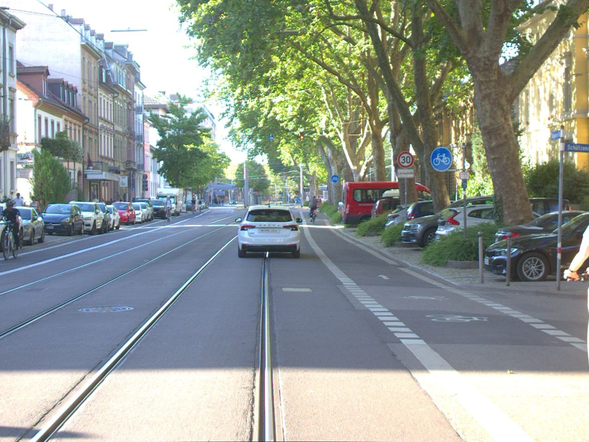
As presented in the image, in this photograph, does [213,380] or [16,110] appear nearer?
[213,380]

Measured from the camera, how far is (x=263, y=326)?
15.6 metres

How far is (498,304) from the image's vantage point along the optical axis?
19.5 m

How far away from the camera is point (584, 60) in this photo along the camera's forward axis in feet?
218

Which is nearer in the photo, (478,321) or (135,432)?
(135,432)

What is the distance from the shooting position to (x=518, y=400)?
9.94 meters

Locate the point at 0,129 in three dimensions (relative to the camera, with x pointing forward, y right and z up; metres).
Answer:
(69.99, -16.41, 5.04)

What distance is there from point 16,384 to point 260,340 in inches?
152

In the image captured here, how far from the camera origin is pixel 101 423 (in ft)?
28.7

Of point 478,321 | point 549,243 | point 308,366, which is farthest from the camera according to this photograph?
point 549,243

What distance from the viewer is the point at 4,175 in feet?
231

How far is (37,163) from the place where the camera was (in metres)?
76.6

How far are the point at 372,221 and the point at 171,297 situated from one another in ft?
144

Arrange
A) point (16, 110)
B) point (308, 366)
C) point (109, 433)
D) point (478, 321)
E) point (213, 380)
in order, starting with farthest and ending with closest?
1. point (16, 110)
2. point (478, 321)
3. point (308, 366)
4. point (213, 380)
5. point (109, 433)

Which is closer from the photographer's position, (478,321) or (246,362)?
(246,362)

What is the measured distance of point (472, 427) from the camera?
8745 millimetres

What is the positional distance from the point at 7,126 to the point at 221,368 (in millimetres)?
59122

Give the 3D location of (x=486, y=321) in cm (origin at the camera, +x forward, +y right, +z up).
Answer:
(1655, 251, -130)

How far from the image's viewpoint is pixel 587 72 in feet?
216

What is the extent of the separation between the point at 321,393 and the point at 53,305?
9762mm

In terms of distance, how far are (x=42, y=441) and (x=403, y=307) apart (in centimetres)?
1101

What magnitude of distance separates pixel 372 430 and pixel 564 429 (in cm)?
134

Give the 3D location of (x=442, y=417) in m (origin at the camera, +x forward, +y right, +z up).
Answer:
(9.05, 1.06, -1.40)
